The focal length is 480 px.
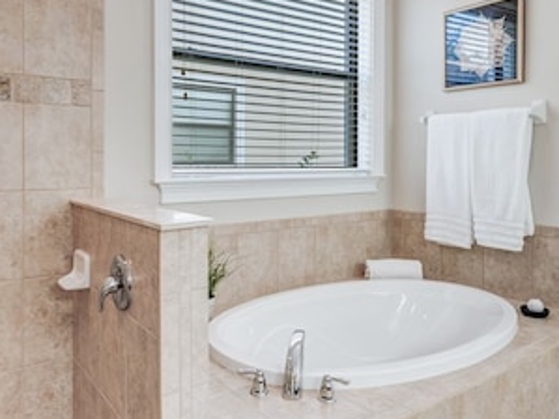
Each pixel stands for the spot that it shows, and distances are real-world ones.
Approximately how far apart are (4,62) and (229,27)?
99 cm

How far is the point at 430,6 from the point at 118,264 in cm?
217

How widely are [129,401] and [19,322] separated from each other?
621 millimetres

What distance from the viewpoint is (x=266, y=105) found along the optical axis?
92.9 inches

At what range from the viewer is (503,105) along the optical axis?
231 centimetres

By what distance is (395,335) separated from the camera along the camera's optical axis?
2.38 metres

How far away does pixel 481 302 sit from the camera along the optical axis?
2.22 m

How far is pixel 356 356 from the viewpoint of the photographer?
2.34m

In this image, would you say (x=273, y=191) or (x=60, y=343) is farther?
(x=273, y=191)

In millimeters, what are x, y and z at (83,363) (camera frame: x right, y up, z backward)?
(-682, -524, -1698)

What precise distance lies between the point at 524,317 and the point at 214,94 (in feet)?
5.36

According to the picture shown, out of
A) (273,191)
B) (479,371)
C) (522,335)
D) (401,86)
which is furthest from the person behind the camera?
(401,86)

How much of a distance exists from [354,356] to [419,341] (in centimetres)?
31

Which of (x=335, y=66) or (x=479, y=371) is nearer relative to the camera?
(x=479, y=371)

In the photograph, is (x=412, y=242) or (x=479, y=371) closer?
(x=479, y=371)

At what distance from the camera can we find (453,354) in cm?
160

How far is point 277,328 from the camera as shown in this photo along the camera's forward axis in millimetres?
2152

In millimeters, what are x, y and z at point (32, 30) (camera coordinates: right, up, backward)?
(-866, 629, -1607)

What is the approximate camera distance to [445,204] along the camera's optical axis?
250cm

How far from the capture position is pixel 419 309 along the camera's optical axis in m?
2.39

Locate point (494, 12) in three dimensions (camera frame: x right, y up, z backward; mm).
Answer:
(1029, 957, -2284)

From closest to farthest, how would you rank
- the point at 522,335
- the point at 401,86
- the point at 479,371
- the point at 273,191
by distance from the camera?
the point at 479,371 < the point at 522,335 < the point at 273,191 < the point at 401,86

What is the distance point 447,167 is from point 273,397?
1.56 metres
